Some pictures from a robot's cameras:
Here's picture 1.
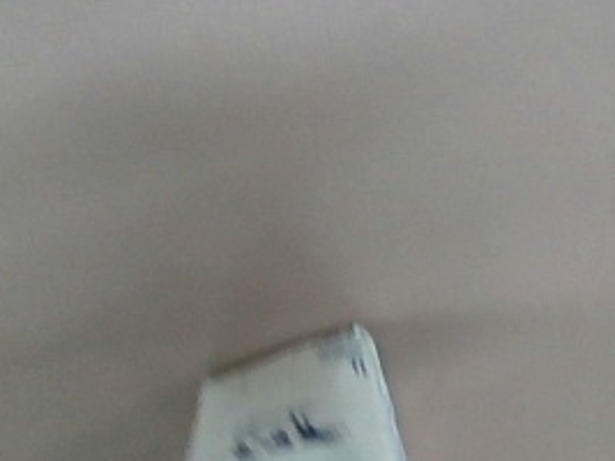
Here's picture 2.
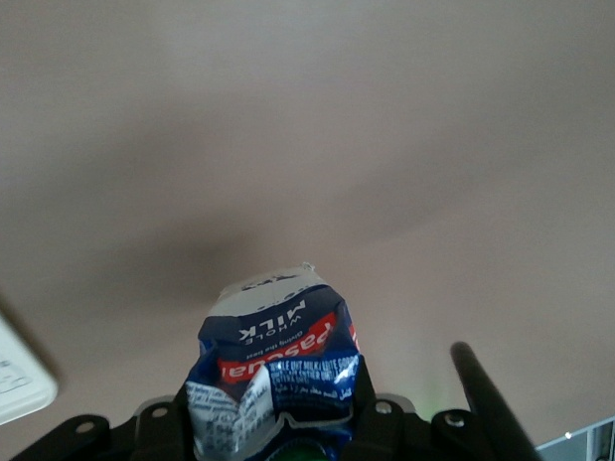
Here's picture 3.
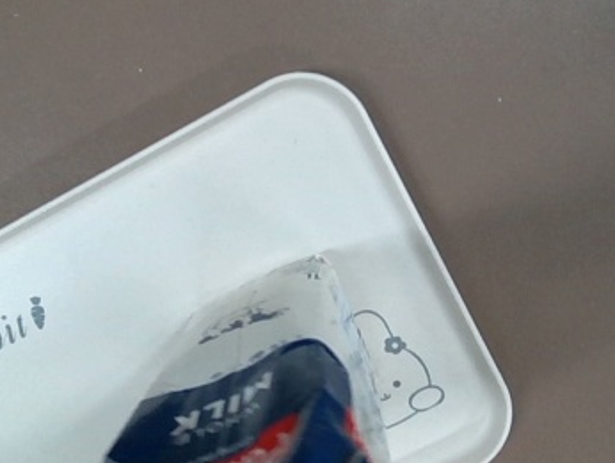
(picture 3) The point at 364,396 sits 33 centimetres from the camera.
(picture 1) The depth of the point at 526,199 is 35 centimetres.
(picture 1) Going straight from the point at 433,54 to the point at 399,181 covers 5 centimetres.
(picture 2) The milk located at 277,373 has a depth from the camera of 11 centimetres.
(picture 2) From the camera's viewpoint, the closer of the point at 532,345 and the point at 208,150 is the point at 208,150.
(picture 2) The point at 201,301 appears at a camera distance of 49 centimetres.
